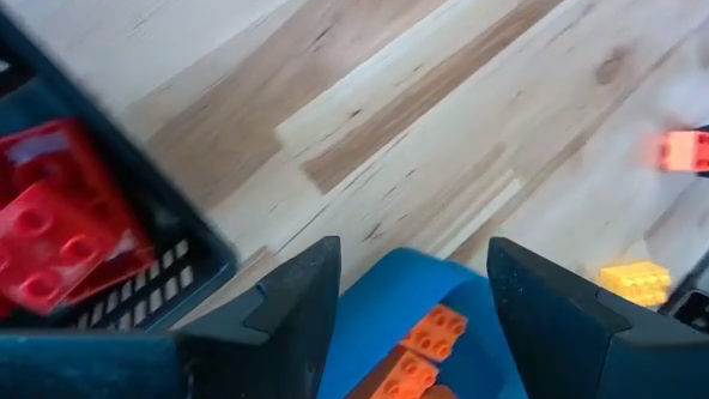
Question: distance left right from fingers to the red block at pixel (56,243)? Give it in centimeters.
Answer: 12.0 centimeters left

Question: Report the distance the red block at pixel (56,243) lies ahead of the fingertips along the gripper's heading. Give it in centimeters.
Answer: About 1.7 centimeters

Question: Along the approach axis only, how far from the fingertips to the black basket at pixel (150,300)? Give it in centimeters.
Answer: About 3.0 centimeters

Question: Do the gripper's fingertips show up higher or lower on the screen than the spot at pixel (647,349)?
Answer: Higher

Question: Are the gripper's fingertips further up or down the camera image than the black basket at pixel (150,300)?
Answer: Up

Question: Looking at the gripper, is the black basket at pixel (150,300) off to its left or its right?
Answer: Left

